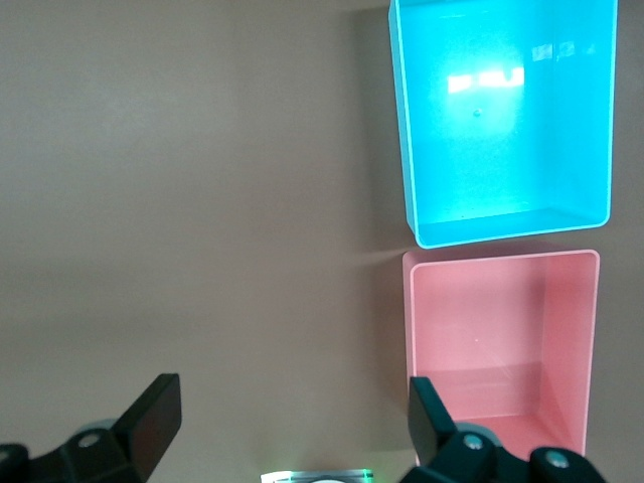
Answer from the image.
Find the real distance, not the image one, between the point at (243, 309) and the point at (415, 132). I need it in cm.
37.0 cm.

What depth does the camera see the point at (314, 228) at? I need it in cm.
58.1 cm.

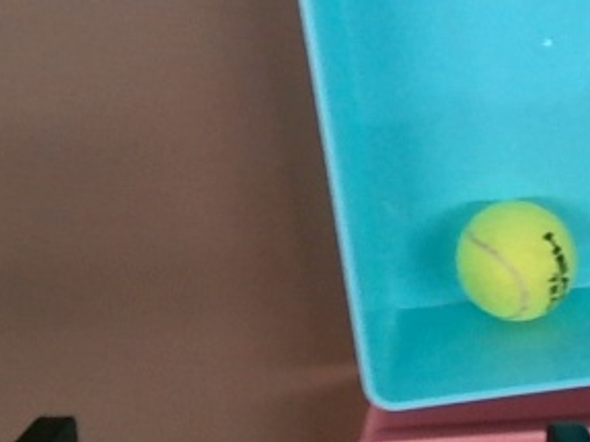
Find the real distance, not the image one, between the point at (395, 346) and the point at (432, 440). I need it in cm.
6.2 cm.

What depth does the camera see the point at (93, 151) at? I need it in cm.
48.5 cm.

